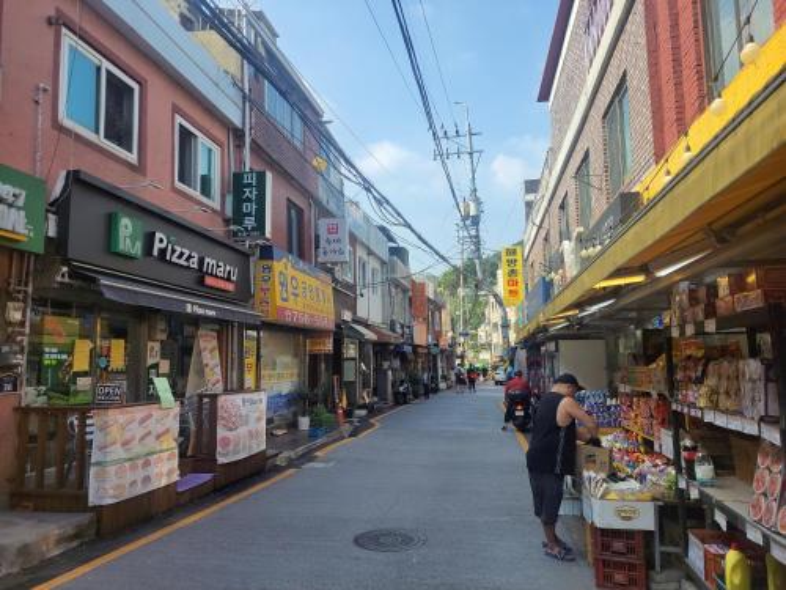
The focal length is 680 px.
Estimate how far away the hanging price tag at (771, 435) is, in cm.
394.5
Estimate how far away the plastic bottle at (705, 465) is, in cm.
517.2
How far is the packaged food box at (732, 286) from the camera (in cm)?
466.4
